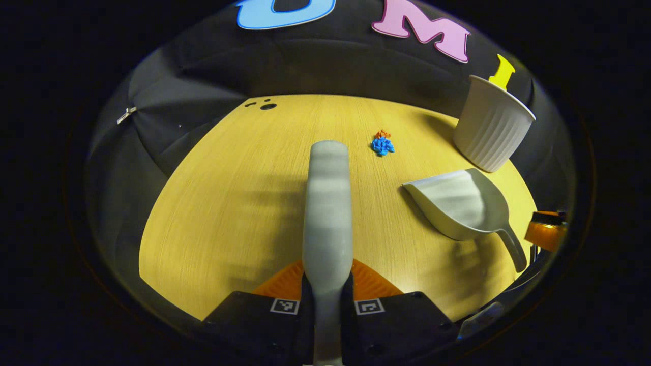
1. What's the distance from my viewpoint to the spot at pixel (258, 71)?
The spot at pixel (258, 71) sits about 38.0 cm away.
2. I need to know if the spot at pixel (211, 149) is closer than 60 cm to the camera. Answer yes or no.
yes
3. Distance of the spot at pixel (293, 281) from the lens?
I'd say 9.5 cm.
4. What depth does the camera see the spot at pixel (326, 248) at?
The depth is 10.6 cm.
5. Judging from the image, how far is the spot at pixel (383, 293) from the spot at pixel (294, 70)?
About 60.2 cm, straight-line.
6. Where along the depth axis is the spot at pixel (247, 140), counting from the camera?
About 31.2 cm from the camera.
